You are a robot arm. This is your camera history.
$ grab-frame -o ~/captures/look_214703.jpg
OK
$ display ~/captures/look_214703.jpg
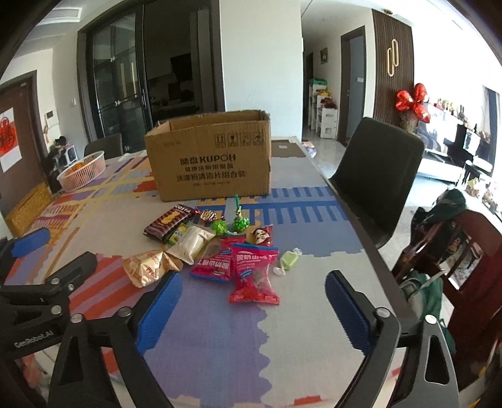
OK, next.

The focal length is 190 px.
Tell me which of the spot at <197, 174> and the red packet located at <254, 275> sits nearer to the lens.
red packet located at <254, 275>
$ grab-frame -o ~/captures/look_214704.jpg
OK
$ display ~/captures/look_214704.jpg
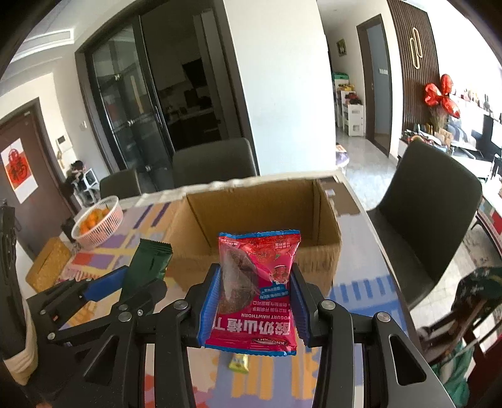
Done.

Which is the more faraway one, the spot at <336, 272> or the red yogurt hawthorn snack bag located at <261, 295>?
spot at <336, 272>
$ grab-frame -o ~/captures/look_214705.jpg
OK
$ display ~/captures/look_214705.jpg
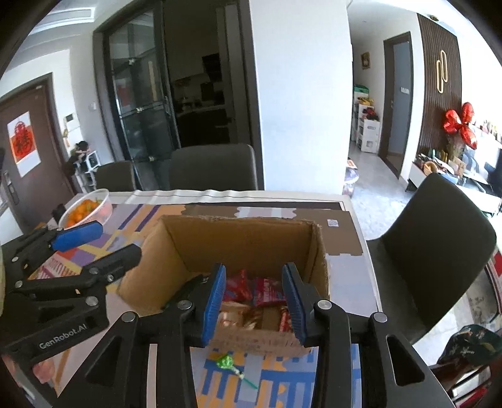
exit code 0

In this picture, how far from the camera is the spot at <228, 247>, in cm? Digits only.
29.4
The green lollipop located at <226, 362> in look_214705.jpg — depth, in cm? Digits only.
21.5
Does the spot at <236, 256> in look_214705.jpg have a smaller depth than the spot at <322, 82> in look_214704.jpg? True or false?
True.
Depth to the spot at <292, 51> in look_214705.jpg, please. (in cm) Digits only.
82.2
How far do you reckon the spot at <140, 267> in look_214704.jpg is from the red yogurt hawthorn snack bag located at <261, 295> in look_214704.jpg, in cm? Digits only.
10.9
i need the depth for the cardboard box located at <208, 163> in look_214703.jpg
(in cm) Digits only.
33.2
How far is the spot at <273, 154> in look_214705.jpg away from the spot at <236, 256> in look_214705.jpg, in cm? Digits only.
110.5
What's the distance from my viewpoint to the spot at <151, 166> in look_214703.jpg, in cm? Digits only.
32.7
